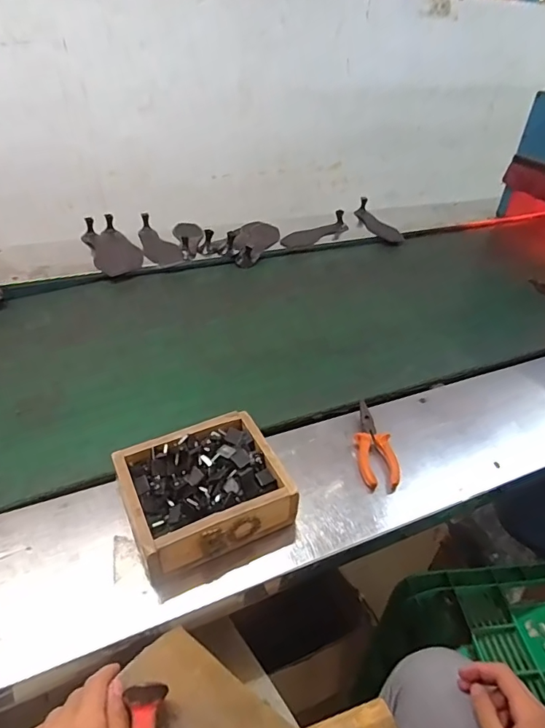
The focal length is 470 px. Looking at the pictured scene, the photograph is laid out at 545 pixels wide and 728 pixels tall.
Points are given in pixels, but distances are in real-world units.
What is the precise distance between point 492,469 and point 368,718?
0.383 meters

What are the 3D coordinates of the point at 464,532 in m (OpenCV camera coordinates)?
(0.487, 0.426, 1.184)

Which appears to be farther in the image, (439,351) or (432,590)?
(439,351)

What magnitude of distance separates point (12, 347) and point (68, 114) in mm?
1185

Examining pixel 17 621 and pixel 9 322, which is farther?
pixel 9 322

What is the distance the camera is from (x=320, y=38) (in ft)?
6.201

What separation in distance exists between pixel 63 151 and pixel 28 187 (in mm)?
187

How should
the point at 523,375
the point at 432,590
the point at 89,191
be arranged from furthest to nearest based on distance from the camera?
1. the point at 89,191
2. the point at 523,375
3. the point at 432,590

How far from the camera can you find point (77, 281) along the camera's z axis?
3.360 ft

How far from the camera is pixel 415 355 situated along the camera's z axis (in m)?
0.890

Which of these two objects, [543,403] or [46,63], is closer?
[543,403]

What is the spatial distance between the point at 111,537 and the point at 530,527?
68.1 centimetres

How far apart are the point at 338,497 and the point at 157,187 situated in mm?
1653

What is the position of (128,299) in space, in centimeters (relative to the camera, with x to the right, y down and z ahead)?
(-31.0, -13.9, 100.6)

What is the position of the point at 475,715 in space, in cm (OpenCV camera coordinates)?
(20.4, 35.3, 47.0)

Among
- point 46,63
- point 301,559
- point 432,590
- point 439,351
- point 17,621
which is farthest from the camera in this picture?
point 46,63

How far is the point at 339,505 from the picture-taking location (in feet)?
1.949

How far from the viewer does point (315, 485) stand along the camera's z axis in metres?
0.616

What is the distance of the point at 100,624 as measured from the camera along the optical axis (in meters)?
0.474

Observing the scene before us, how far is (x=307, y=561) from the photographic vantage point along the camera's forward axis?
55.3 centimetres

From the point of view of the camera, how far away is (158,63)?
169.1 centimetres

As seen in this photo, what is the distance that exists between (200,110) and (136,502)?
1761mm

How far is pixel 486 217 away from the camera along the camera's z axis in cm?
150.2
